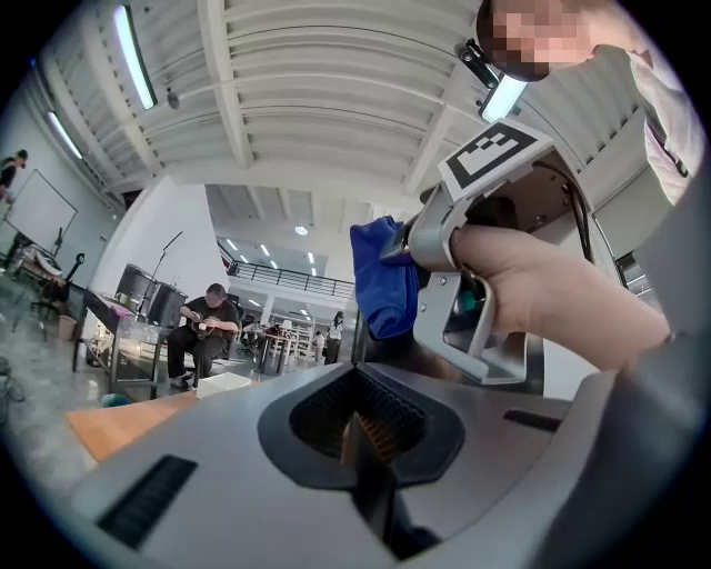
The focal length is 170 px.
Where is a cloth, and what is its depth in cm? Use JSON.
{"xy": [383, 292], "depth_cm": 17.6}
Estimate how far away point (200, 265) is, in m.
3.108
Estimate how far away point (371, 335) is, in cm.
20.1
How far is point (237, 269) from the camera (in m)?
5.588
